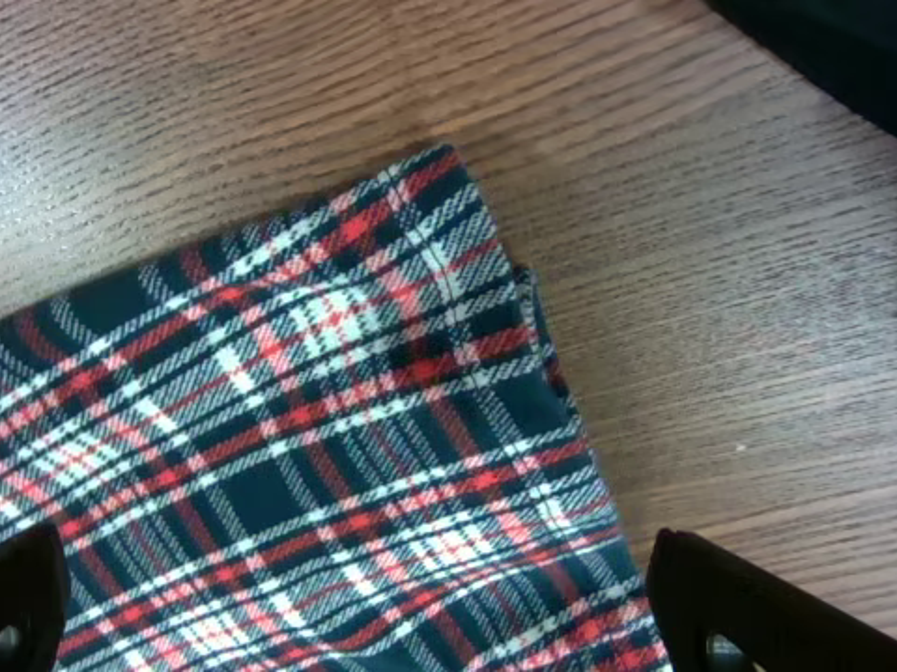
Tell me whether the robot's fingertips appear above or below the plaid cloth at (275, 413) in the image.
below
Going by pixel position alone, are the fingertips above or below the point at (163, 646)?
above
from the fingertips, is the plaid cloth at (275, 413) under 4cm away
nope
